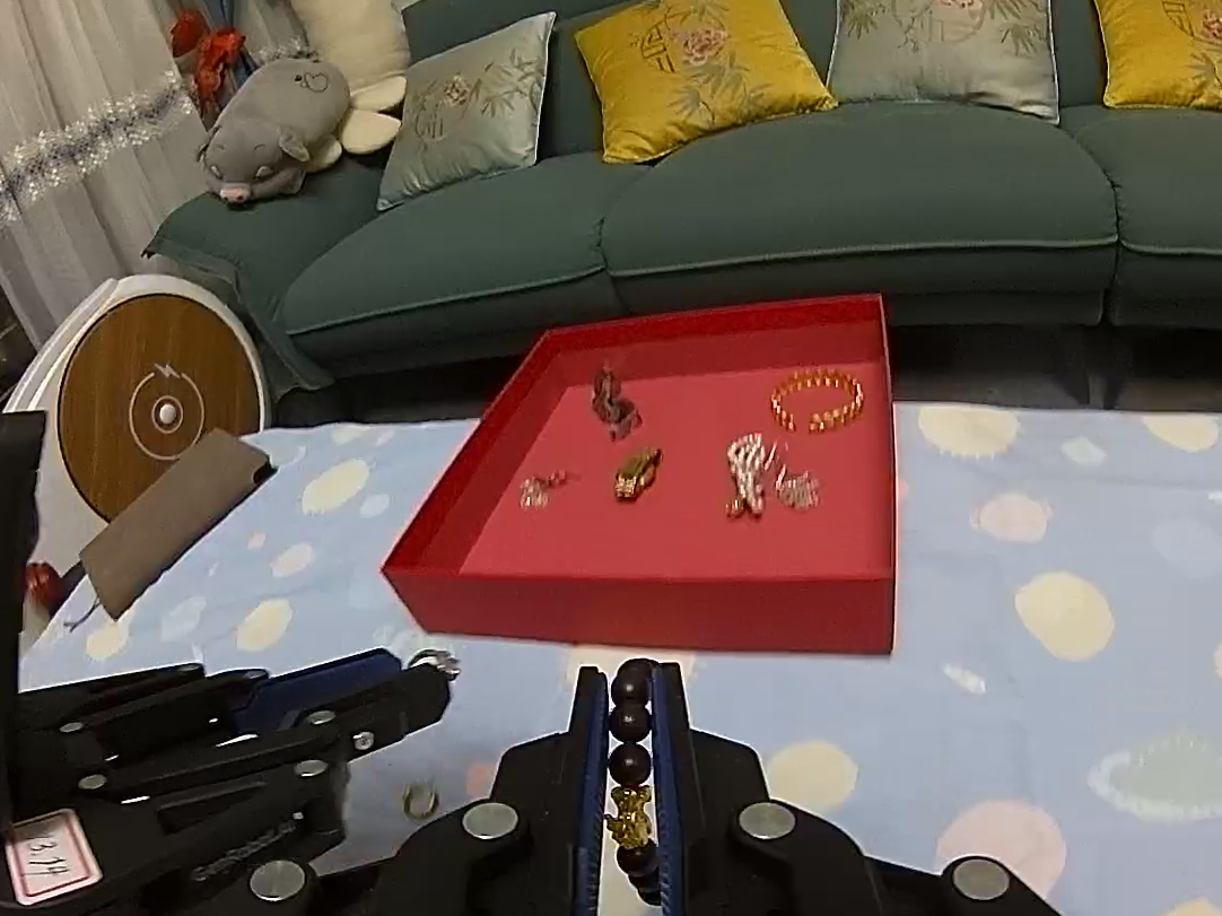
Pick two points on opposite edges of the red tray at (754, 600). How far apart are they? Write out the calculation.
Actual span ≈ 24.8 cm
Edges: (443, 474), (893, 474)
Apparent span = 893 - 443 = 450 px
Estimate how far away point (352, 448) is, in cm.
54.3
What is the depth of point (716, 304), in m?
0.92
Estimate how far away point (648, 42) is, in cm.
106.8
